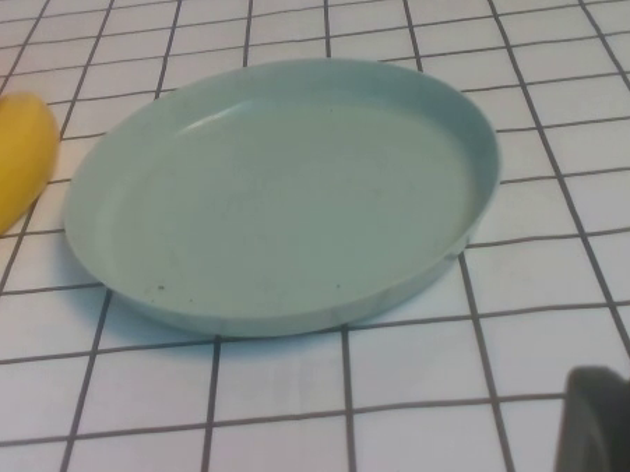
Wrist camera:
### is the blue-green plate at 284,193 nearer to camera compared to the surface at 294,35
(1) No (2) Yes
2

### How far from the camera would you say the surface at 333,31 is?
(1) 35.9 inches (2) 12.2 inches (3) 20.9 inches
3

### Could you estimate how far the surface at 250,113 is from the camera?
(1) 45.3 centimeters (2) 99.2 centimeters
1

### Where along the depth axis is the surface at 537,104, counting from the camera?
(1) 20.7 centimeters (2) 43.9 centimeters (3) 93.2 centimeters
2

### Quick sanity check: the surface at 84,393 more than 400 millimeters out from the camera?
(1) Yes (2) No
2

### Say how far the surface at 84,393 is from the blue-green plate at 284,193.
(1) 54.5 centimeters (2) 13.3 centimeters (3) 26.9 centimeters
2

